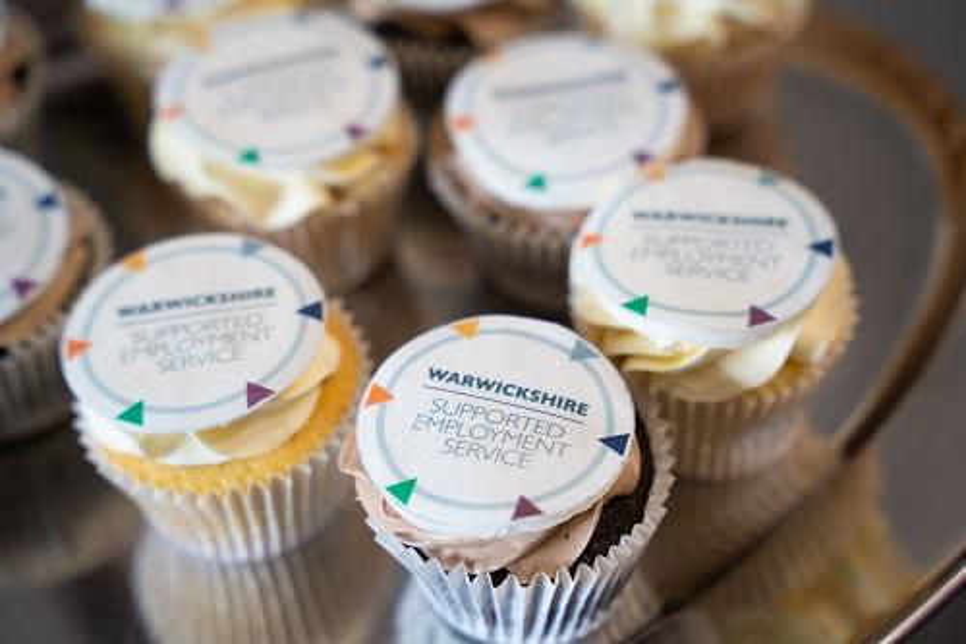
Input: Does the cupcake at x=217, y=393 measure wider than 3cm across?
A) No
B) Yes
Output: B
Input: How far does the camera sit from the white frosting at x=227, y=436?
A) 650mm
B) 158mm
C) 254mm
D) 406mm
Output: D
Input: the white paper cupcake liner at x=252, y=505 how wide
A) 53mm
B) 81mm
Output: A
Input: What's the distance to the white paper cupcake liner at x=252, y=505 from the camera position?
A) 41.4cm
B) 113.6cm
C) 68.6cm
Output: A
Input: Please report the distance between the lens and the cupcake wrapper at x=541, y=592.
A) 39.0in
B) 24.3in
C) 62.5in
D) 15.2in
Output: D
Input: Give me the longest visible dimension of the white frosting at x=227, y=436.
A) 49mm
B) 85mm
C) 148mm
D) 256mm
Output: A
